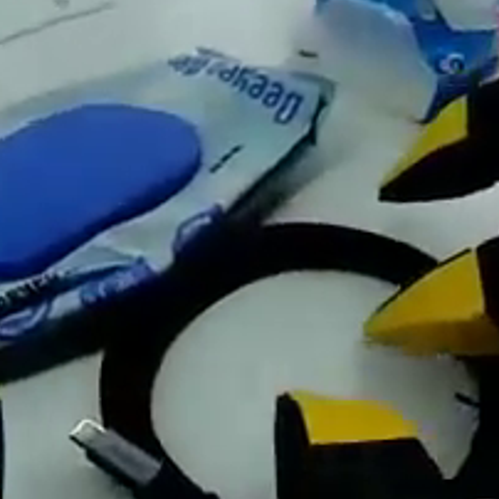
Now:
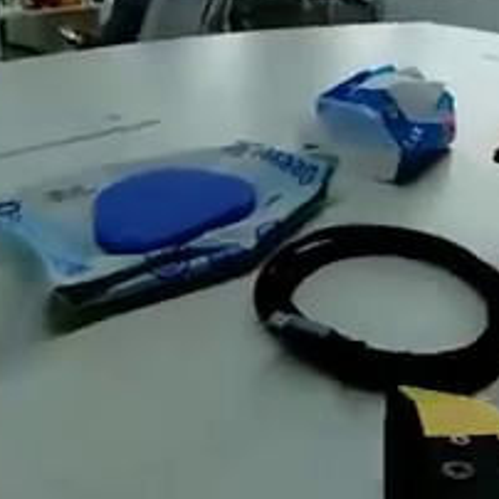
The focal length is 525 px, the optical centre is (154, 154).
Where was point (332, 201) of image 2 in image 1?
[326, 156]
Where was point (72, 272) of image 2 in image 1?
out of view
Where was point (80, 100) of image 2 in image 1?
out of view
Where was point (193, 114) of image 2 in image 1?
out of view
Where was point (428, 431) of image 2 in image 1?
on the gripper
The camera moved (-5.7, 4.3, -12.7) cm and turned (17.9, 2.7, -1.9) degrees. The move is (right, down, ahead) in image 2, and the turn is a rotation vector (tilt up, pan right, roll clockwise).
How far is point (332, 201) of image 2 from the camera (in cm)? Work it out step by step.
Same point in image 1: (326, 156)
Lens distortion: too large to triangulate
Depth ≈ 35.2 cm
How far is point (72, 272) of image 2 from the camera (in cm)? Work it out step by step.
Same point in image 1: out of view, so can't triangulate
Depth ≈ 24.3 cm
